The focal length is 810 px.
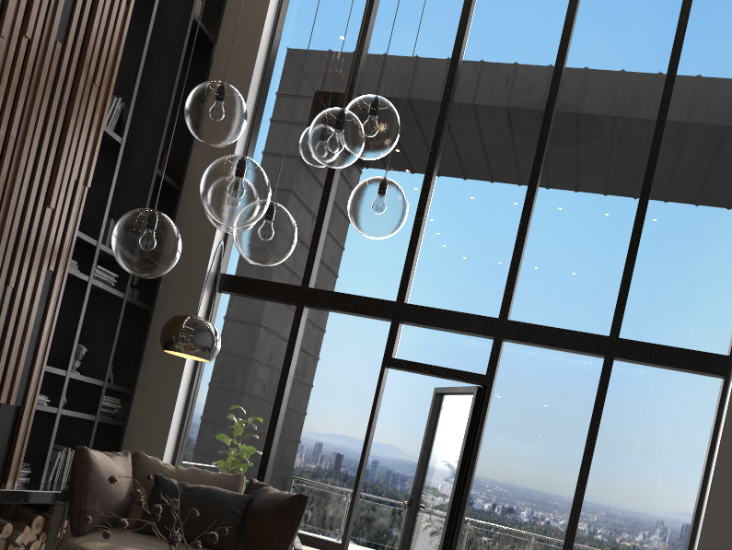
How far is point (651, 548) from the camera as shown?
19.2 feet

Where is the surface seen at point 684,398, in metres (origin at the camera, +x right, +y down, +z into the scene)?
(2.40, 0.93, 6.10)

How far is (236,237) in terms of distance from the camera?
3.01 metres

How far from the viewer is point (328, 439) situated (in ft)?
22.0

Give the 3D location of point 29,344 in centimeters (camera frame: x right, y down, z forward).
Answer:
(-228, 46, 542)

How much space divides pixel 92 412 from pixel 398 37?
13.6ft

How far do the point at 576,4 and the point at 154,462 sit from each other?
494cm

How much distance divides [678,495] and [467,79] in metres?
3.81

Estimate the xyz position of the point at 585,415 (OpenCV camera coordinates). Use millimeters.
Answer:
(1707, 1088, 6242)

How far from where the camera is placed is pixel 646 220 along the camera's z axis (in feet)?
21.5

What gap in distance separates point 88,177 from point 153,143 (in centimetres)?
124

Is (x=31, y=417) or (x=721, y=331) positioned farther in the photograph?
(x=721, y=331)

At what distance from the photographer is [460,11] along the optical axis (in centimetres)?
747

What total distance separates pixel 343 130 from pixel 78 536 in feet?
9.59

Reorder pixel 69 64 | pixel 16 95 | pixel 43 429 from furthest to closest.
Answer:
pixel 43 429 > pixel 69 64 > pixel 16 95

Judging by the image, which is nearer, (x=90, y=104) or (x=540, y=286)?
(x=90, y=104)

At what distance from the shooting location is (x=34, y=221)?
535 cm

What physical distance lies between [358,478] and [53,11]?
392 cm

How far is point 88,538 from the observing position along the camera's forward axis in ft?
14.0

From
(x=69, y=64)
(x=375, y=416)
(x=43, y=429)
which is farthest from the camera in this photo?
(x=375, y=416)

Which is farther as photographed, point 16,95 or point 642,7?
point 642,7

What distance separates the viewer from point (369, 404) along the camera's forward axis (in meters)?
6.69

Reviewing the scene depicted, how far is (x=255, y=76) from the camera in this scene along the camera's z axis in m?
7.57
